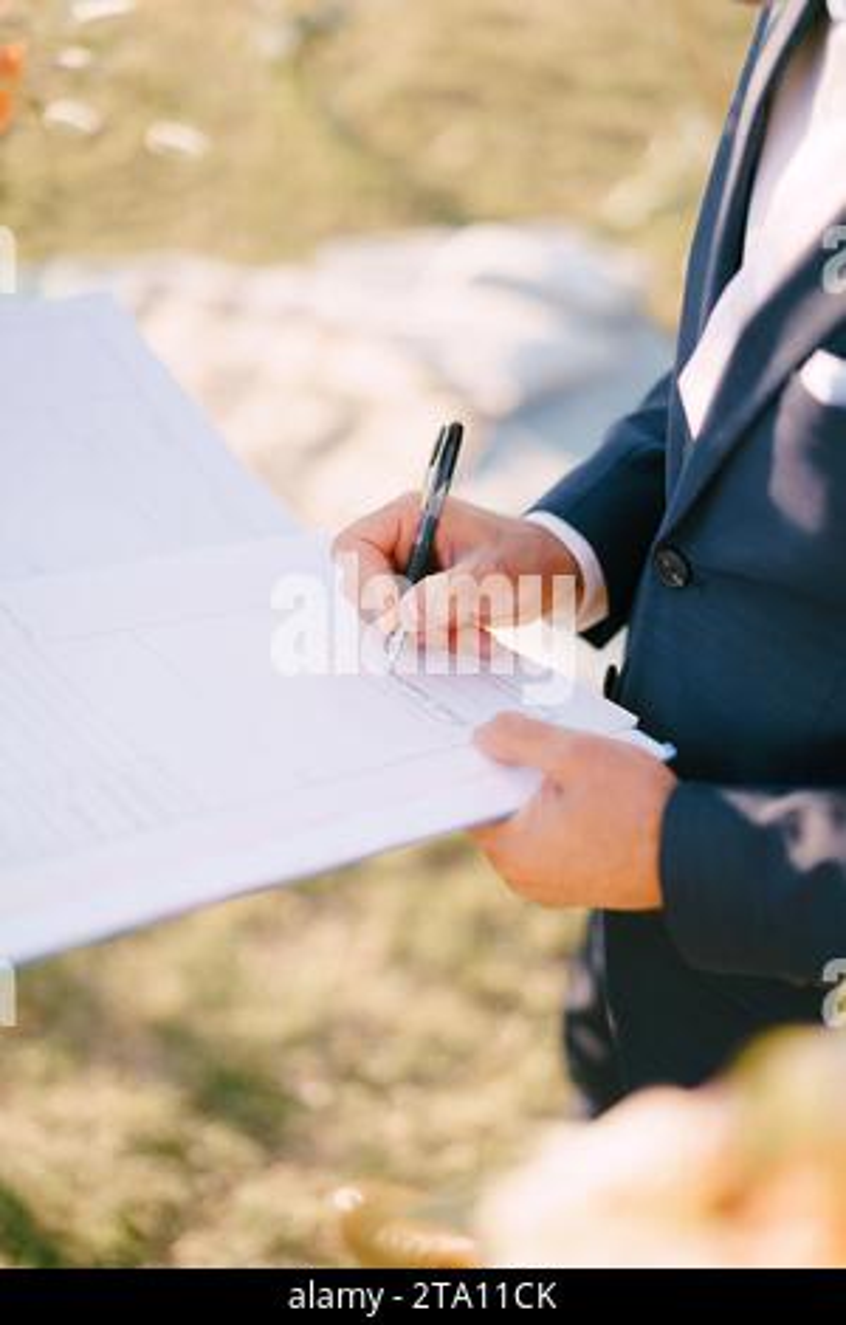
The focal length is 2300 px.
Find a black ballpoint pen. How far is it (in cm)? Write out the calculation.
Location: (430, 517)
Edge pixels: (390, 666), (455, 424)
Apparent size = √((455 − 390)² + (666 − 424)²) = 251 px
True size ≈ 12.5 cm
Distance from the camera = focal length × true size / apparent size = 2300 × 12.5 / 251 = 114.5 cm
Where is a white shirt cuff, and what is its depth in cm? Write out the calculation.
Location: (587, 568)
Edge pixels: (548, 511), (604, 618)
Apparent size = √((604 − 548)² + (618 − 511)²) = 121 px
True size ≈ 6.8 cm
Distance from the camera = focal length × true size / apparent size = 2300 × 6.8 / 121 = 129.3 cm
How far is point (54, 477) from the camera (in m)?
1.188
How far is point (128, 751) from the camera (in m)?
1.022
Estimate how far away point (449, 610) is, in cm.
110.7
